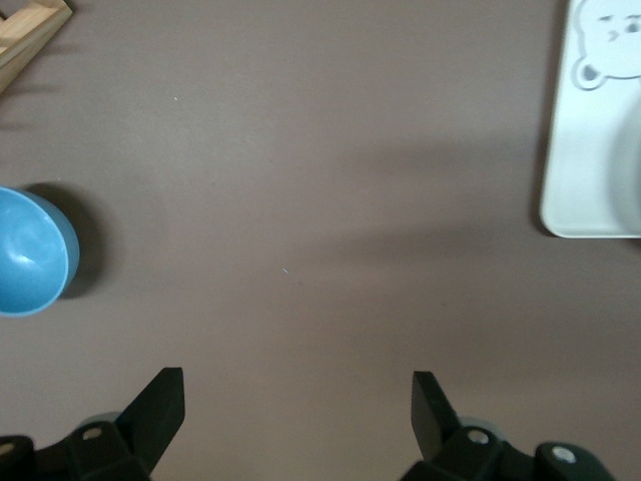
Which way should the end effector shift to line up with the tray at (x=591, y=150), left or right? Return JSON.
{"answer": "right"}

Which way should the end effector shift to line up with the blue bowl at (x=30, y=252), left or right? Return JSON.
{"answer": "left"}

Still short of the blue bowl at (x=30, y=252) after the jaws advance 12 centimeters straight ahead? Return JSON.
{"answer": true}

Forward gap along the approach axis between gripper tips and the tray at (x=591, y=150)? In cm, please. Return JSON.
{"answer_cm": 26.4}

